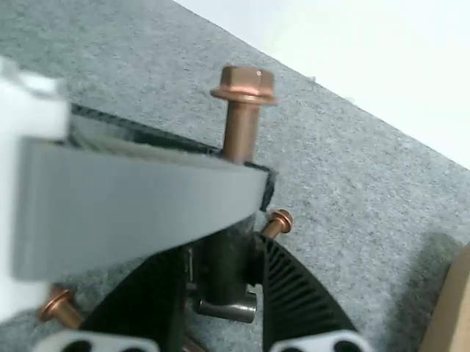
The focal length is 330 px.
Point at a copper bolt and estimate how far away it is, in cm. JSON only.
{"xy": [280, 224], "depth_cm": 25.4}
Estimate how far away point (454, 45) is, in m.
0.366
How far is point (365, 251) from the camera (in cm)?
27.0
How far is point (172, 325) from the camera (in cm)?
8.0
